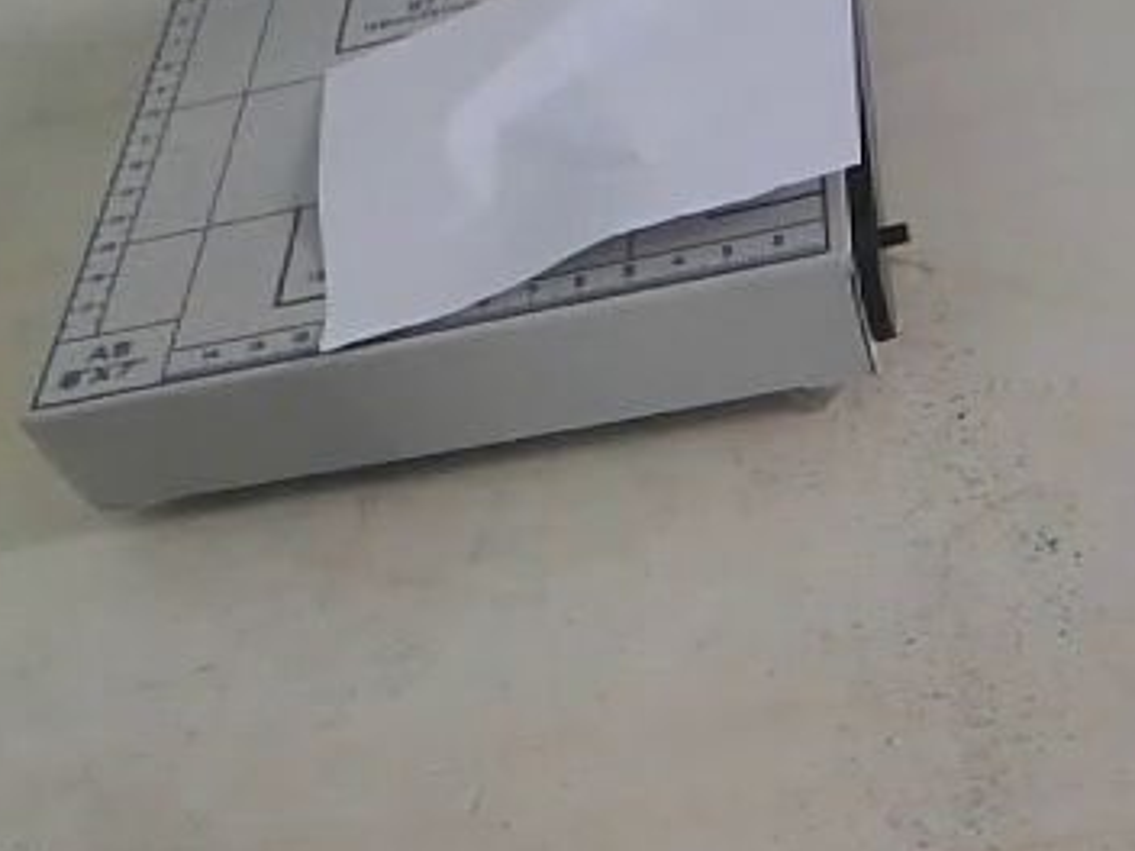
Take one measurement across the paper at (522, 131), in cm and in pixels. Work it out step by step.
Actual size: about 12.3 cm
Endpoints: (320, 206), (853, 10)
Apparent size = sqrt((853 - 320)^2 + (206 - 10)^2) = 568 px
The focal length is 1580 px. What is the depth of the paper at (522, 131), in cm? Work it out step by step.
Depth = focal length * actual size / apparent size = 1580 * 12.3 / 568 = 34.2 cm
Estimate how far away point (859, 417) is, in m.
0.328
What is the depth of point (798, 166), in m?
0.309
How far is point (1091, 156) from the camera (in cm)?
35.6
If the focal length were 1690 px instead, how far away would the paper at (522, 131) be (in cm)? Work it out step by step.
Depth = focal length * actual size / apparent size = 1690 * 12.3 / 568 = 36.6 cm
